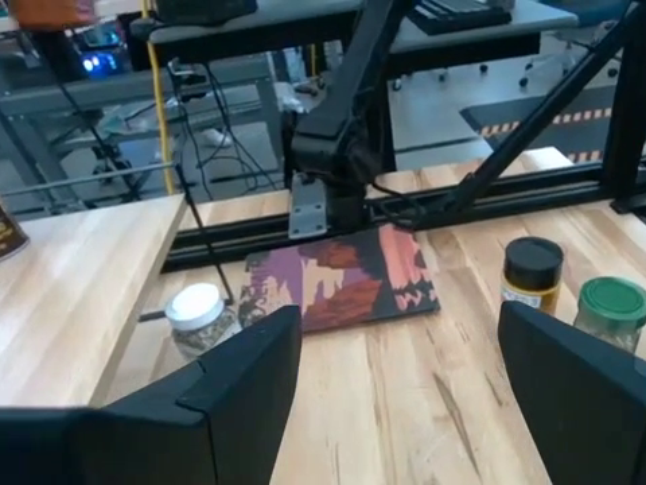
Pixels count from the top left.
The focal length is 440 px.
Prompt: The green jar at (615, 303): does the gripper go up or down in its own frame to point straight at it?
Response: down

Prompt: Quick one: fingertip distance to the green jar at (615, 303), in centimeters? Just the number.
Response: 24.5

